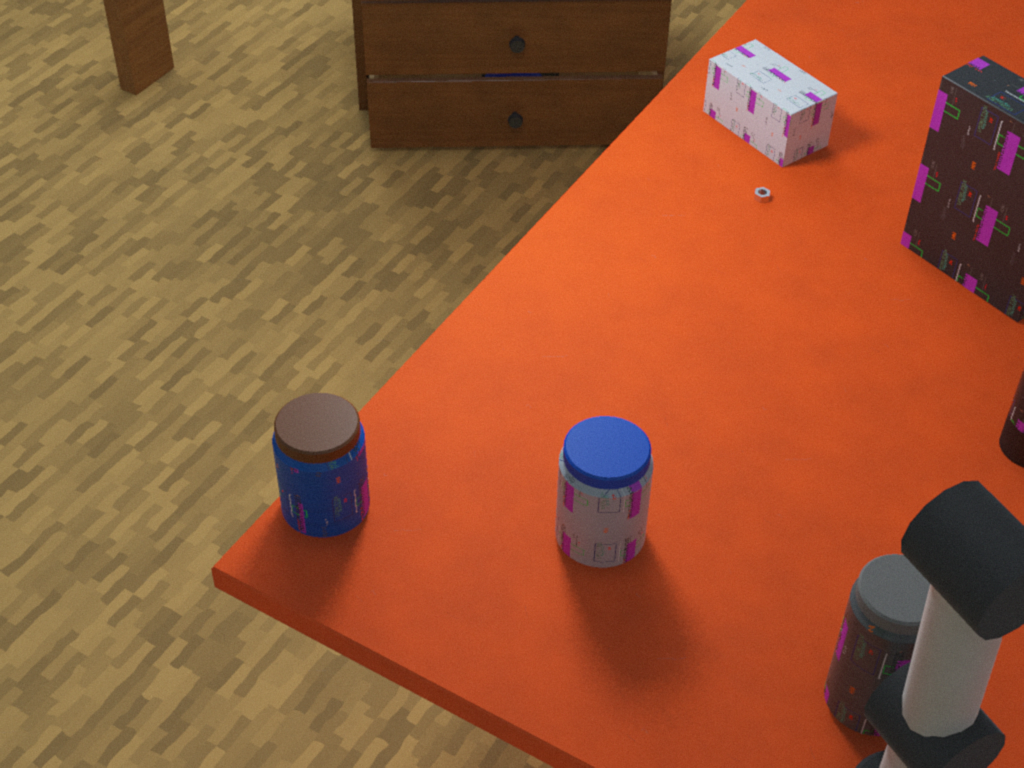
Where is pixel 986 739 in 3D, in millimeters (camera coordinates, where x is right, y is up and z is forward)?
(321, -241, 1038)

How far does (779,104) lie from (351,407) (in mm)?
677

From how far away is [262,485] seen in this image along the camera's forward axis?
2213 millimetres

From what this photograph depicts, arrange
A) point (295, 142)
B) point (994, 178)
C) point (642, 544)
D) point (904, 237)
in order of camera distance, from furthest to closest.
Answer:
1. point (295, 142)
2. point (904, 237)
3. point (994, 178)
4. point (642, 544)

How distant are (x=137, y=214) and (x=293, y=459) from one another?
1.481 metres

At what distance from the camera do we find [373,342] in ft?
7.969

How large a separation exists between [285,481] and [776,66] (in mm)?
808

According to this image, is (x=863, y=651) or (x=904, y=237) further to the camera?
(x=904, y=237)

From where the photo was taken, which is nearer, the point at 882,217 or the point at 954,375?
the point at 954,375

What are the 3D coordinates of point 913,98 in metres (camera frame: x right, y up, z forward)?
(0.485, 0.345, 1.851)

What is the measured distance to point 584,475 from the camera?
125.8cm

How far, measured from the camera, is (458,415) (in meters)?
1.464

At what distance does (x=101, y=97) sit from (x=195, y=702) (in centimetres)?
138.6

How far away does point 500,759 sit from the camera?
190.0 cm

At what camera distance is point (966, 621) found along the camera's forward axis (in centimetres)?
91.5

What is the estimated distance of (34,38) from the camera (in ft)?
9.956

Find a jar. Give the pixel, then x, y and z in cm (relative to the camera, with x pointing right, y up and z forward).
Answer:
(603, 491), at (7.5, -8.9, 126.5)

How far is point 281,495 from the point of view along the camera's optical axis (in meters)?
1.340
